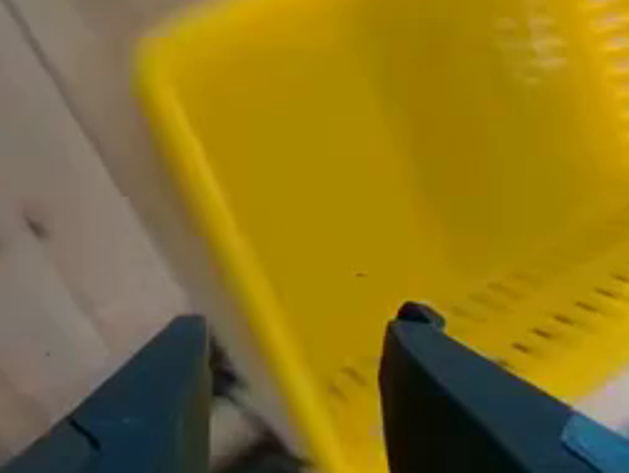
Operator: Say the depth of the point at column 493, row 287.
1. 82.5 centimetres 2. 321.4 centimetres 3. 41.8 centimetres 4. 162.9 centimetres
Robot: 3
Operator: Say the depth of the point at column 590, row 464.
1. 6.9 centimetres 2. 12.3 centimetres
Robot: 1
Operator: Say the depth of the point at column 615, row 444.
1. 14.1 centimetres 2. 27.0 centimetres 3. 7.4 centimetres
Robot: 3
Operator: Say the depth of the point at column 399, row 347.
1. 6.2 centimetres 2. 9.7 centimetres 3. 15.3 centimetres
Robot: 2
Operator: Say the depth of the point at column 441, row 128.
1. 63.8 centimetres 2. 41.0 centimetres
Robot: 2
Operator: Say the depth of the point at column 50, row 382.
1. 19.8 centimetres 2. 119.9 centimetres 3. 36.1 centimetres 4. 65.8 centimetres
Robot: 3
